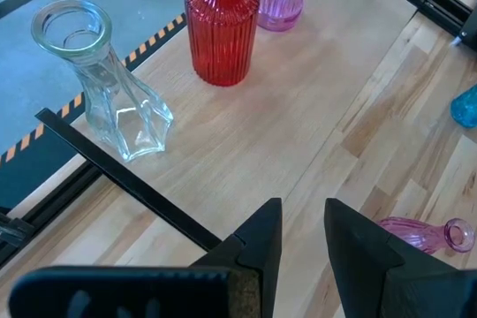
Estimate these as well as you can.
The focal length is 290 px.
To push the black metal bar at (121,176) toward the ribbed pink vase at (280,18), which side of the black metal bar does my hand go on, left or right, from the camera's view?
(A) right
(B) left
(B)
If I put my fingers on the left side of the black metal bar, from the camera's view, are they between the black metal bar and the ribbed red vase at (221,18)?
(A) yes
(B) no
(B)
